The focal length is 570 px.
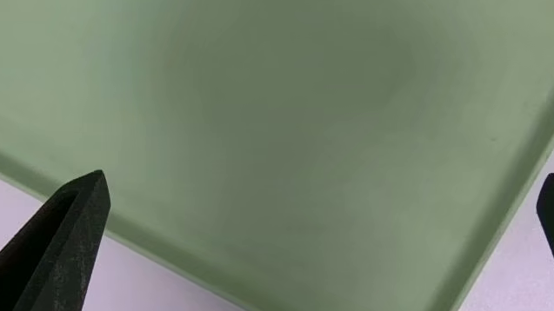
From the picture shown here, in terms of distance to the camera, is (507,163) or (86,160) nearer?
(507,163)

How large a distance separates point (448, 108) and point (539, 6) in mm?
52

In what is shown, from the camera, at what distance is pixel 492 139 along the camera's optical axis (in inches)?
9.13

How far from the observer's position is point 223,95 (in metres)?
0.245

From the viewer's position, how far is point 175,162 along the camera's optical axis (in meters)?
0.248

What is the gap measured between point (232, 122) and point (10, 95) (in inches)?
4.04

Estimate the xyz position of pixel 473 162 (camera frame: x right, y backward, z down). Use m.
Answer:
(0.081, -0.233, 0.003)

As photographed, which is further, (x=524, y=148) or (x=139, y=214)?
(x=139, y=214)

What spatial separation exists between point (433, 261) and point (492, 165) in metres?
0.046

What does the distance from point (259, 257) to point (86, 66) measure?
0.113 meters

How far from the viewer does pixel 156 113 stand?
0.249 m

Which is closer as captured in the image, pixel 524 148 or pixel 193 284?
pixel 524 148

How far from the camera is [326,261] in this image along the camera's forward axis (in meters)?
0.242

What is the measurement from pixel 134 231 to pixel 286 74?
0.317ft

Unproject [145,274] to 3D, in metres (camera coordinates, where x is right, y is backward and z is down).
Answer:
(-0.060, -0.253, 0.054)

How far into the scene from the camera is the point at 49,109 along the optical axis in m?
0.255

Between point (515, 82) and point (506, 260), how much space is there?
73 mm

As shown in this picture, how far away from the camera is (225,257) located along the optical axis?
24.7cm

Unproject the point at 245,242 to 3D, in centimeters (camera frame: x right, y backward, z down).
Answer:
(-1.4, -24.6, 3.9)

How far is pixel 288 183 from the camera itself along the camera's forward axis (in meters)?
0.243

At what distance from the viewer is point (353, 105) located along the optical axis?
0.782 ft
